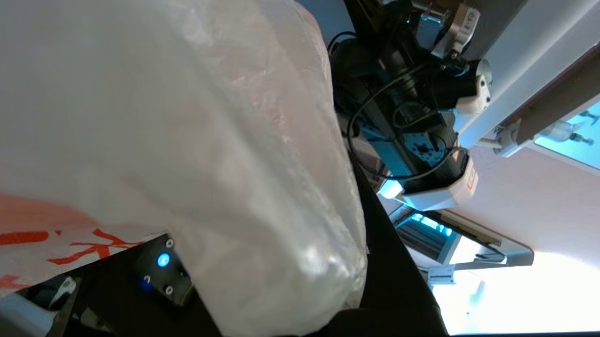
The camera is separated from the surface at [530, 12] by 16.0 in.
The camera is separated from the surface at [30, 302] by 18.7 in.
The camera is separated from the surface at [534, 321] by 71.6 in.
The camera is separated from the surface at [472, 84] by 13.4 in.
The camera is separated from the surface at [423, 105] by 15.4 in.
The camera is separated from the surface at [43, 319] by 18.9 in.
